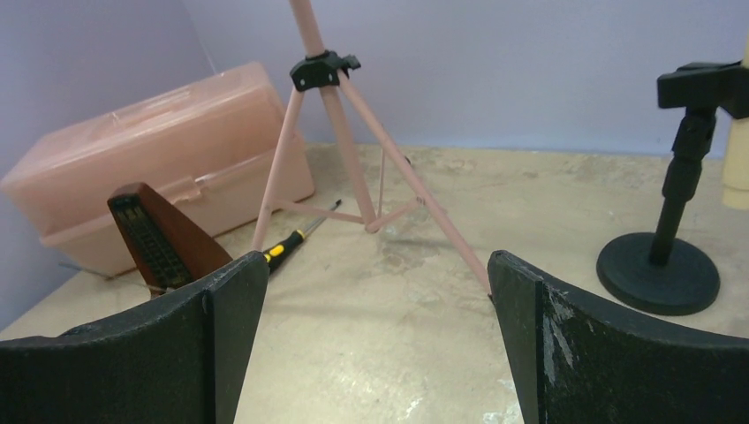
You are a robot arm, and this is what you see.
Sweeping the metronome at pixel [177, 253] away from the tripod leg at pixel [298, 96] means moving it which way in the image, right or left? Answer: left
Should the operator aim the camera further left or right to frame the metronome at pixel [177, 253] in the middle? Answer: left
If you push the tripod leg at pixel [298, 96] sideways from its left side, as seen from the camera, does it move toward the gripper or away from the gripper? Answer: toward the gripper
